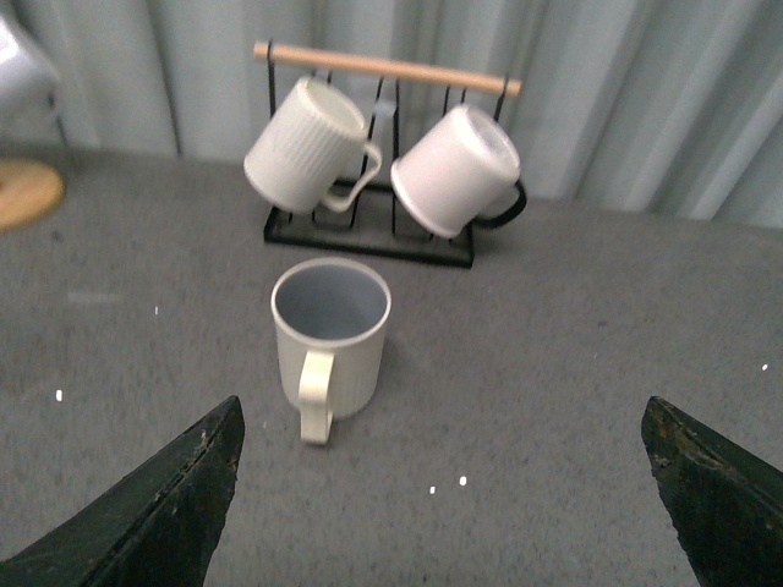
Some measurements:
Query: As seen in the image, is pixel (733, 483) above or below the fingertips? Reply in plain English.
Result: Pixel (733, 483) appears below the fingertips in the image.
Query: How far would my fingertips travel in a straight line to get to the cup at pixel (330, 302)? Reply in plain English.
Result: 11.6 inches from the fingertips.
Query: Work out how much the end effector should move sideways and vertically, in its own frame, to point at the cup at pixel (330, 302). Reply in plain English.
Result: Shift 2.3 inches left and 5.0 inches down.
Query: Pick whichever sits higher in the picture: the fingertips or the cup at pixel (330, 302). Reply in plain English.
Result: The cup at pixel (330, 302) is higher in the picture.
